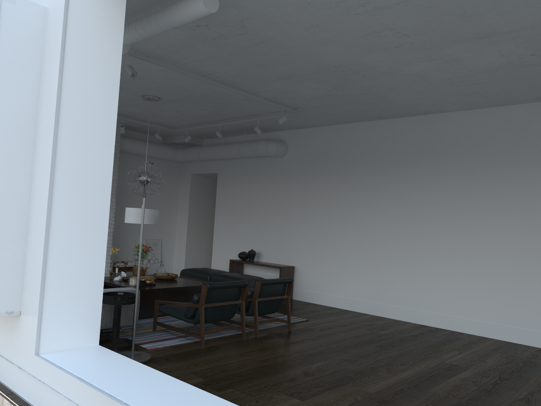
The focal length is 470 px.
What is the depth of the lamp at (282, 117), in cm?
717.2
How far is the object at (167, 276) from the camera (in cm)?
741.7
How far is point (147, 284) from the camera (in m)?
6.574
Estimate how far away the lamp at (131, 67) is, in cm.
523.0
